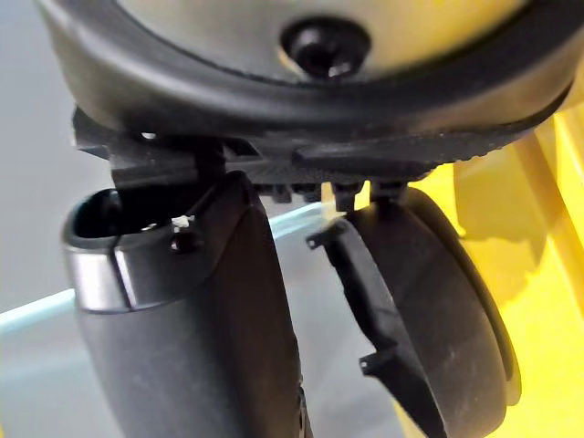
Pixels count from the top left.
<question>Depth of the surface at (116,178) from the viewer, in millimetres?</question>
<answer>about 64 millimetres</answer>
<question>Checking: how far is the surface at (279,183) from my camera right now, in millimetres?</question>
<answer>about 95 millimetres</answer>
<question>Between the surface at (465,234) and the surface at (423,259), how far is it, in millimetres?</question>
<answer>about 55 millimetres</answer>
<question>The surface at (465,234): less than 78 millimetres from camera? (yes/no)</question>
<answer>no</answer>
